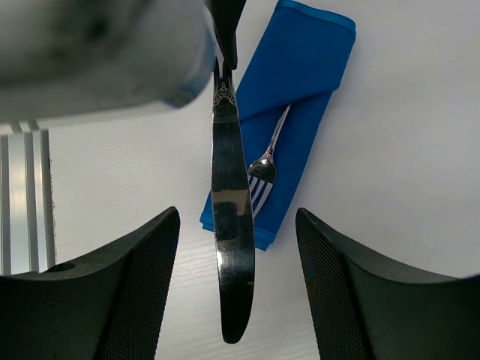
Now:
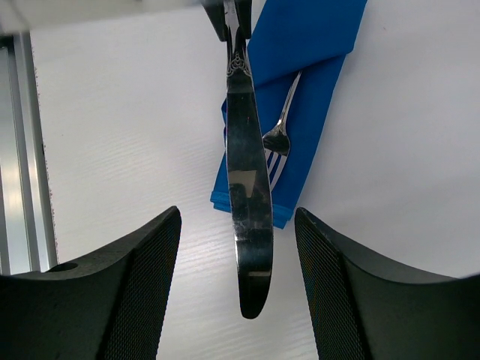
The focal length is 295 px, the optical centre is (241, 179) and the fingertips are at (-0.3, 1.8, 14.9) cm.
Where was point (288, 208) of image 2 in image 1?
[270, 232]
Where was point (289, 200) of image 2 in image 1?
[272, 224]
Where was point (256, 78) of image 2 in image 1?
[246, 109]
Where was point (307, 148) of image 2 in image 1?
[293, 175]
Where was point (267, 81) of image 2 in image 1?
[258, 112]
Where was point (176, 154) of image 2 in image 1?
[172, 175]
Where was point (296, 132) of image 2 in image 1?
[283, 160]
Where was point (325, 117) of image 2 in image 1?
[311, 146]
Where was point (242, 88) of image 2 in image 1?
[227, 117]
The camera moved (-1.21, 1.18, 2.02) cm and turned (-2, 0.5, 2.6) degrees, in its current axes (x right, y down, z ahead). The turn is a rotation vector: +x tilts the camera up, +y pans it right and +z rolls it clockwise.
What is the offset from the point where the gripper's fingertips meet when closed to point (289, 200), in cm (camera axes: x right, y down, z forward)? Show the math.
In image 1: (272, 224)
Lens distortion: small
Without the rotation = (272, 224) rotated by (2, -0.5, -2.6) degrees = (271, 212)
Shift in x = 271 − 289 = -18 px
Pixels from centre = 271 − 241 = 30 px
Depth = (focal length × move right − pixels from centre × move ahead) / shift = (295 × (-1.21) − 30 × 2.02) / (-18) = (-356.95 − 60.6) / (-18) = -417.55 / (-18) = 23.2 cm
Right of the camera = (x − centre x) × depth / focal length = (289 − 241) × 23.2 / 295 = 3.8 cm
Down from the camera = (y − centre y) × depth / focal length = (200 − 179) × 23.2 / 295 = 1.7 cm
Offset = (right, down, depth) − fingertips = (3.8, 1.7, 23.2) − (-0.3, 1.8, 14.9) = (4.1, -0.1, 8.3) cm
Would closing now pinch that exact spot? no
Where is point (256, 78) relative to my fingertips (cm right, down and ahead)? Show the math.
In image 1: (246, 109)
Lens distortion: small
Without the rotation = (246, 109) rotated by (2, -0.5, -2.6) degrees = (240, 98)
Shift in y = 98 − 78 = 20 px
Pixels from centre = 98 − 179 = -81 px
Depth = (focal length × move down − pixels from centre × move ahead) / shift = (295 × 1.18 − (-81) × 2.02) / 20 = (348.1 − (-163.62)) / 20 = 511.72 / 20 = 25.6 cm
Right of the camera = (x − centre x) × depth / focal length = (256 − 241) × 25.6 / 295 = 1.3 cm
Down from the camera = (y − centre y) × depth / focal length = (78 − 179) × 25.6 / 295 = -8.8 cm
Offset = (right, down, depth) − fingertips = (1.3, -8.8, 25.6) − (-0.3, 1.8, 14.9) = (1.6, -10.6, 10.7) cm
Would closing now pinch that exact spot? no
